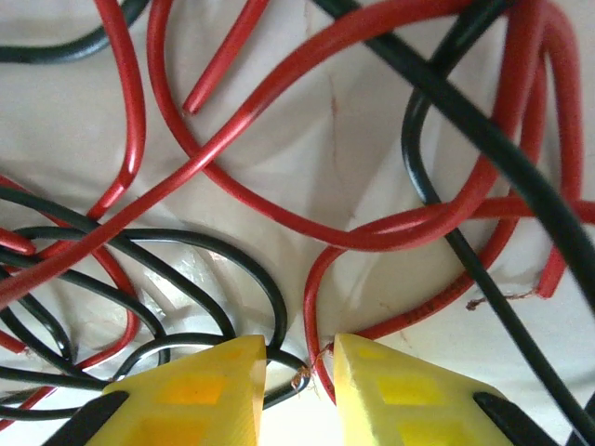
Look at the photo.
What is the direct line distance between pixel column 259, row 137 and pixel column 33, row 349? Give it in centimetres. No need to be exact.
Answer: 10 centimetres.
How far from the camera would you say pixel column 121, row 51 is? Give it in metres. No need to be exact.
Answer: 0.07 metres.
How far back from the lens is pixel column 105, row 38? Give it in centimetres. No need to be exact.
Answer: 7 centimetres.
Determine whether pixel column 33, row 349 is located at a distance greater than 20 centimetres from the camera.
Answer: No.
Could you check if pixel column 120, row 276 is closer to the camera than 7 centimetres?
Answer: No.
